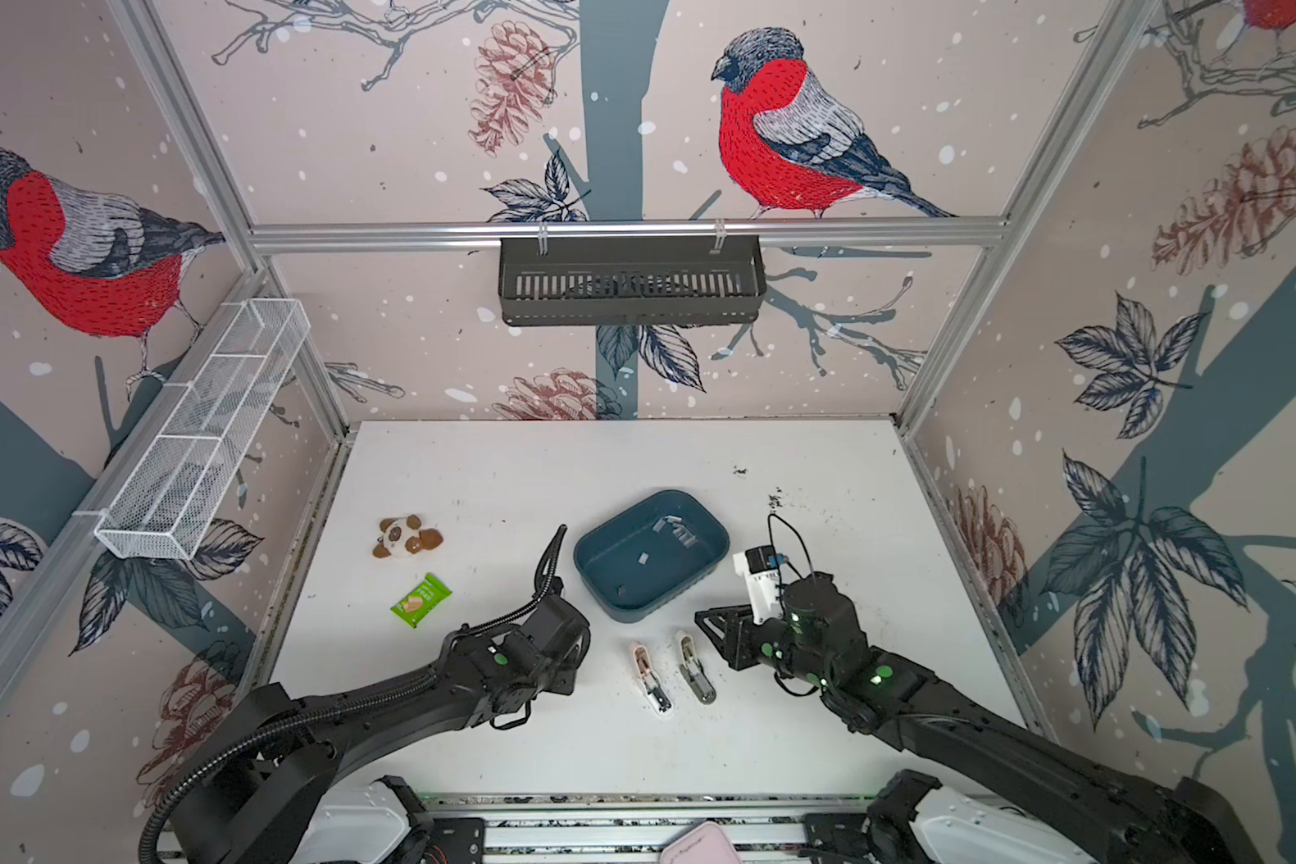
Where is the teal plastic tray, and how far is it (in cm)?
(657, 547), 104.1 cm
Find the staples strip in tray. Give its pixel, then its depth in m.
(675, 524), 1.063 m
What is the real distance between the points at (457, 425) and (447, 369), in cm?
12.8
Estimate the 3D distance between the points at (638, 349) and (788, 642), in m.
0.654
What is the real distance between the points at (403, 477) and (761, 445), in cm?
70.9
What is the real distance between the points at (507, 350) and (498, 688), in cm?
71.9
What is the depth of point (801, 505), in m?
1.099
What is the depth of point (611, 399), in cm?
124.3
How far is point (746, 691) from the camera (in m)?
0.882
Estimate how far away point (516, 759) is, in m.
0.831
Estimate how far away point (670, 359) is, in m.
1.176
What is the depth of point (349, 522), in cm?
108.4
